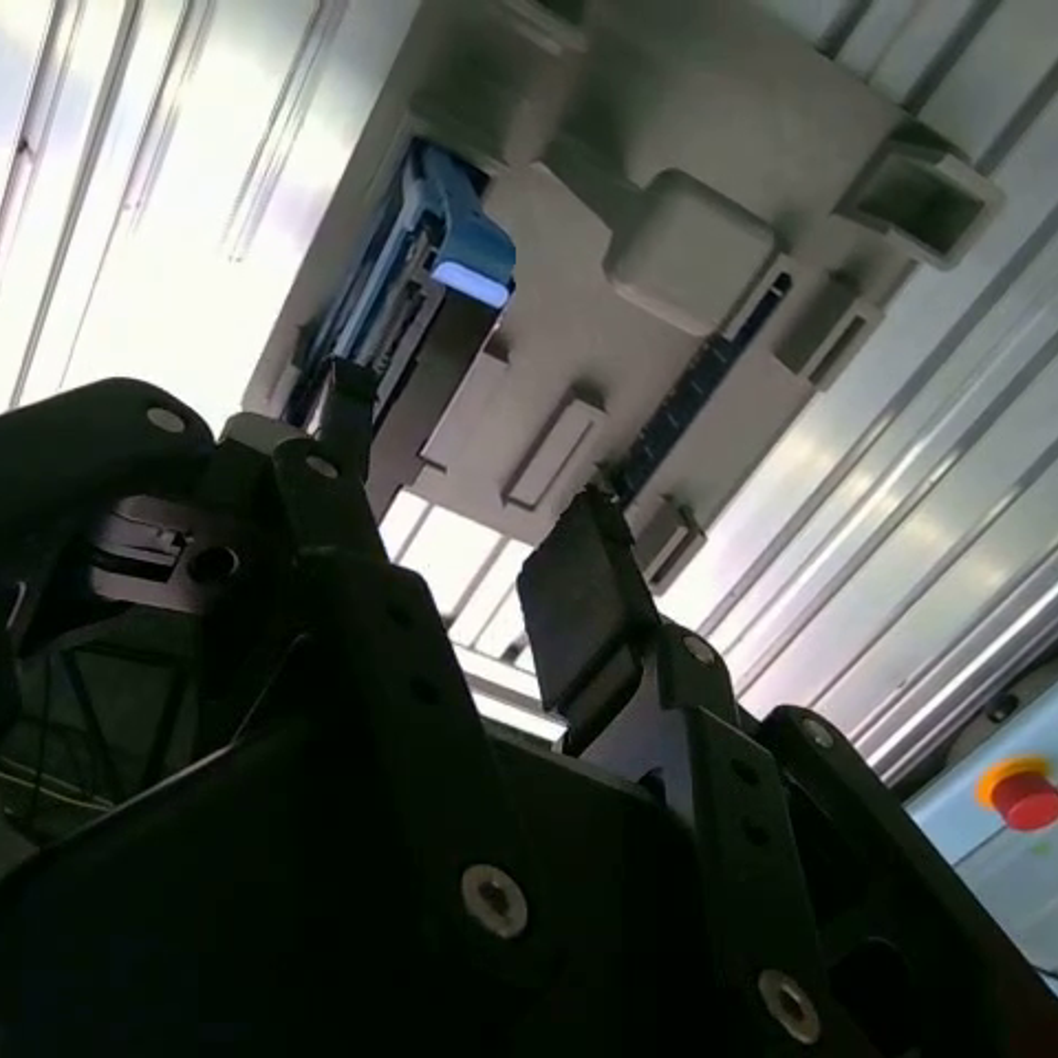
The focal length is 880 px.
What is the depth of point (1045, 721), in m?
0.420
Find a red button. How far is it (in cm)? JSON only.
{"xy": [1030, 803], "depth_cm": 42.0}
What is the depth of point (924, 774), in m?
0.480
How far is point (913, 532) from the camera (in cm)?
40.9
